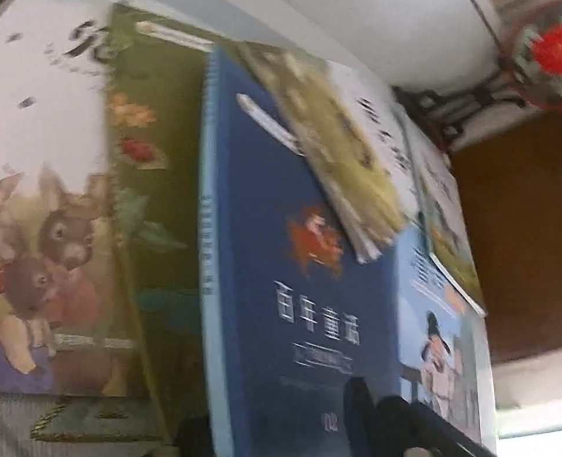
<question>Quick one: depth of the rabbit picture book at [4, 232]? [metres] A rough figure will do.</question>
<answer>0.09 metres</answer>
<question>Which is closer to the camera if you compare the green-covered book at [157, 185] and the spot at [558, 193]?</question>
<answer>The green-covered book at [157, 185]</answer>
<question>Of the two, the spot at [117, 333] and the spot at [409, 190], which is closest to the camera?</question>
<answer>The spot at [117, 333]</answer>
<question>Let me know the depth of the spot at [419, 268]. [metres] A rough figure will do.</question>
<answer>0.28 metres</answer>
<question>The spot at [128, 292] or the spot at [326, 311]: which one is farther away from the camera?</question>
<answer>The spot at [326, 311]</answer>
<question>Depth to the spot at [133, 383], please. [metres] A rough figure will do.</question>
<answer>0.11 metres</answer>
